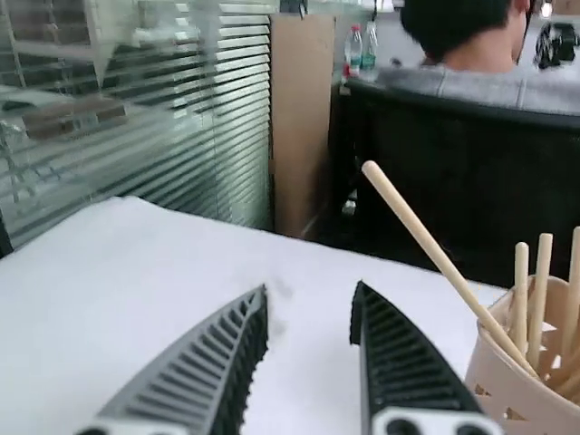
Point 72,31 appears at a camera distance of 0.577 m.
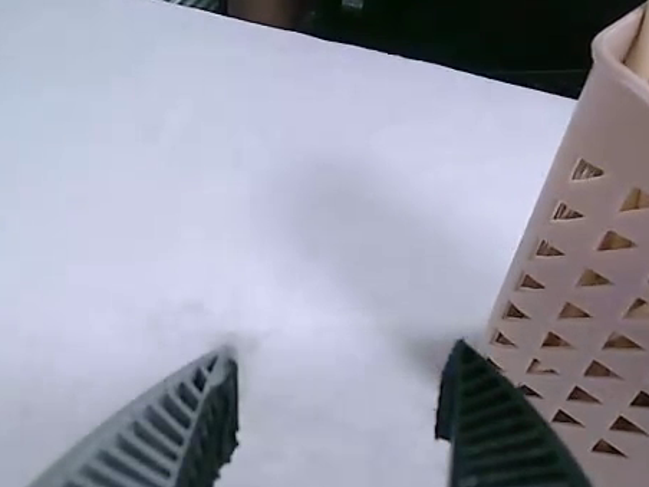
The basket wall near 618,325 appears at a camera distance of 0.202 m.
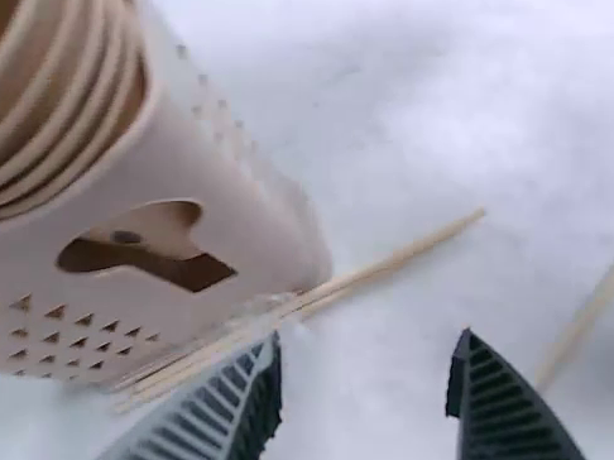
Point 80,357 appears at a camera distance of 0.257 m.
